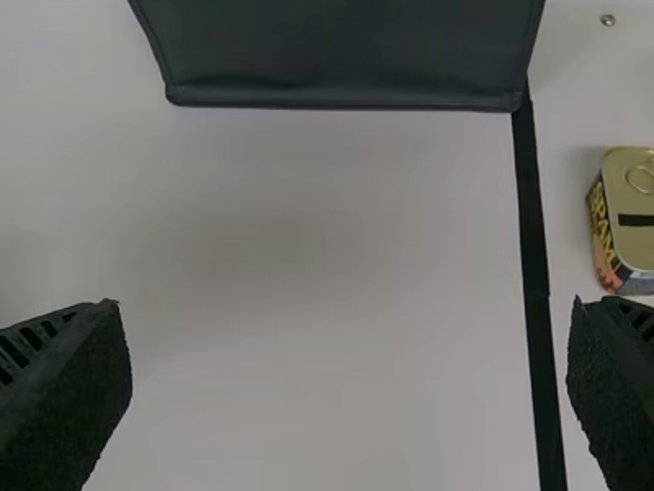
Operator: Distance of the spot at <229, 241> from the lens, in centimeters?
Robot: 49.6 cm.
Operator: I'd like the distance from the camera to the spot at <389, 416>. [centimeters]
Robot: 42.4 cm.
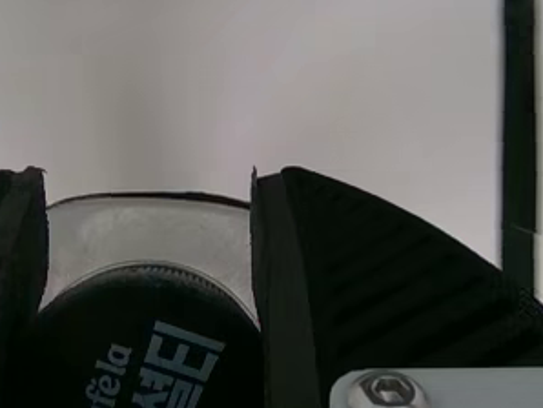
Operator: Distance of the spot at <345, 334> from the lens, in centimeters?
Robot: 8.2 cm.
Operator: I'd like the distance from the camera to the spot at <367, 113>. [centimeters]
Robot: 35.1 cm.
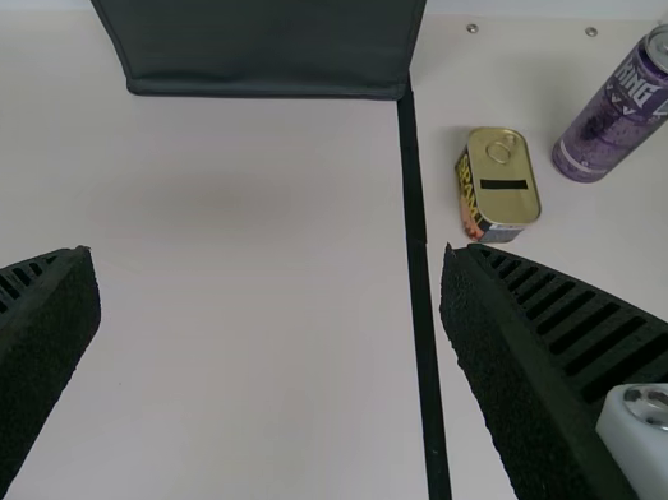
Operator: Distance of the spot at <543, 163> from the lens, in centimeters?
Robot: 51.9 cm.
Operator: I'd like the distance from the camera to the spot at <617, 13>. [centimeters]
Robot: 59.8 cm.
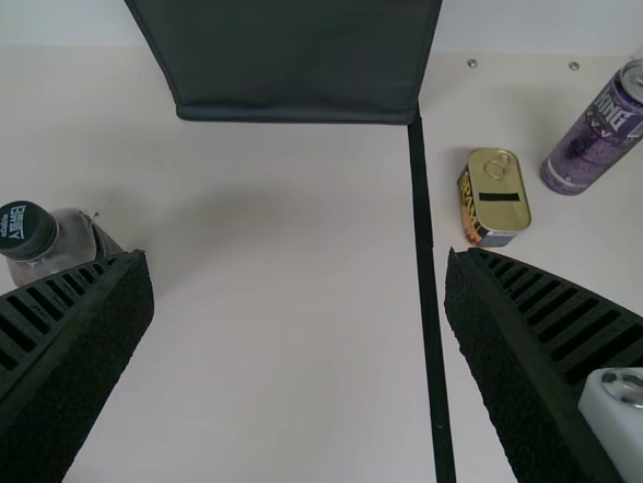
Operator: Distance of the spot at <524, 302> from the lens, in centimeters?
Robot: 8.8 cm.
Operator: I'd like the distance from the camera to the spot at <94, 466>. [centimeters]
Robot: 38.5 cm.
